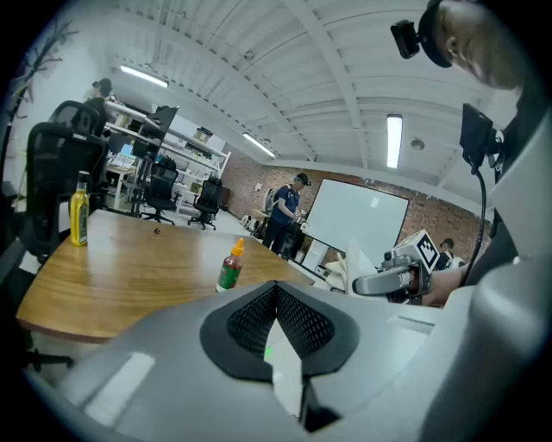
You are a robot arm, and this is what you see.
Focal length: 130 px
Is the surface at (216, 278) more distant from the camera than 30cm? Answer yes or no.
Yes
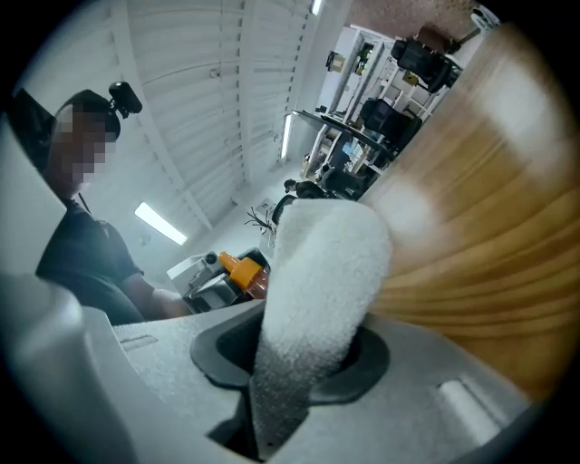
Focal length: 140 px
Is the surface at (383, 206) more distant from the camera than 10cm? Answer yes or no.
Yes
